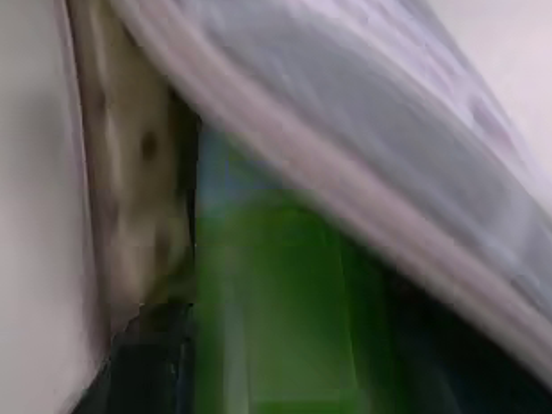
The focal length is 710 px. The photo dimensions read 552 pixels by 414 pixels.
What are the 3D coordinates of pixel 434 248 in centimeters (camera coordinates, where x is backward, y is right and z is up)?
(-7.7, 1.7, -0.5)

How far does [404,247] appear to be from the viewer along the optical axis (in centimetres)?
8.0

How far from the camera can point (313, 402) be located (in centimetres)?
7.8

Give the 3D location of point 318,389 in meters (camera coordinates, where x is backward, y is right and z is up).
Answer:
(-0.079, 0.005, -0.021)

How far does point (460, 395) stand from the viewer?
0.068 metres

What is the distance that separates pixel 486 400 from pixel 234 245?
35mm

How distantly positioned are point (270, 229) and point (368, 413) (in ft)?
0.081

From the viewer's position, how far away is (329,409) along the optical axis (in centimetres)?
7.8

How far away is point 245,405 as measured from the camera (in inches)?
3.09

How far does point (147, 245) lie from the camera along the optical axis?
101 mm

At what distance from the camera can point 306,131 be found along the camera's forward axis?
8.3cm

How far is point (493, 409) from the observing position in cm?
6.7

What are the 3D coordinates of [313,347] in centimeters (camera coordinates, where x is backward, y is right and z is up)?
(-8.1, 0.4, -1.6)

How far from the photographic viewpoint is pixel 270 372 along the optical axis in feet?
0.263

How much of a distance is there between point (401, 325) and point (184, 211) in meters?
0.037

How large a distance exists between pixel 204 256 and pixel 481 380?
0.117 feet
